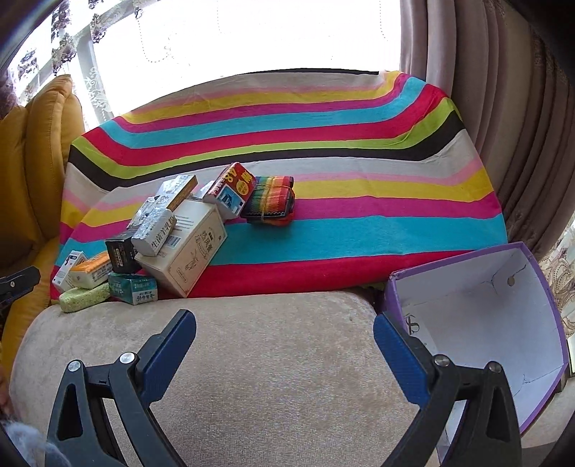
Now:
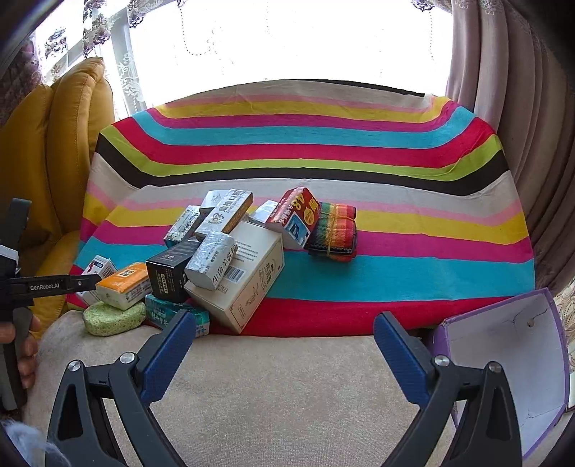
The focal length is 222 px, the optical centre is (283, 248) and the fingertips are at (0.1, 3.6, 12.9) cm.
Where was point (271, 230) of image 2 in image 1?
[207, 203]
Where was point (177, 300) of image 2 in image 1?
[130, 271]
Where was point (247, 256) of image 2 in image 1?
[184, 226]
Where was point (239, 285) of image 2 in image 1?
[176, 249]
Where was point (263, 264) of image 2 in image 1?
[199, 231]
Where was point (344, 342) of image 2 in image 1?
[287, 300]
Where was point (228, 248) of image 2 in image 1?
[165, 219]
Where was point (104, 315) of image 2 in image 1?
[75, 294]
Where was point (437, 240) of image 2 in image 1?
[386, 201]
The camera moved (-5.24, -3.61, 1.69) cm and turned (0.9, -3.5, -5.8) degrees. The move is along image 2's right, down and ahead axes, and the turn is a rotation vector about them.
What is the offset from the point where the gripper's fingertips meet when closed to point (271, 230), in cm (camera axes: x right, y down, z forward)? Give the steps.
Same point in image 1: (207, 203)
Lens distortion: too large to triangulate
Depth ≈ 22.2 cm
Right of the camera = (x - centre x) * depth / focal length = (271 - 283) * 22.2 / 222 = -1.2 cm
Down from the camera = (y - centre y) * depth / focal length = (230 - 248) * 22.2 / 222 = -1.8 cm
From the fingertips = (right, down, depth) - fingertips = (-1.2, -1.8, 22.2) - (0.1, 3.6, 12.9) = (-1.3, -5.4, 9.3) cm
Between the fingers? no
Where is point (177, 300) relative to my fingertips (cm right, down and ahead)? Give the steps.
Same point in image 1: (130, 271)
Lens distortion: too large to triangulate
Depth ≈ 18.1 cm
Right of the camera ≈ -9.6 cm
Down from the camera ≈ 4.7 cm
From the fingertips = (right, down, depth) - fingertips = (-9.6, 4.7, 18.1) - (0.1, 3.6, 12.9) = (-9.7, 1.1, 5.2) cm
Between the fingers? no
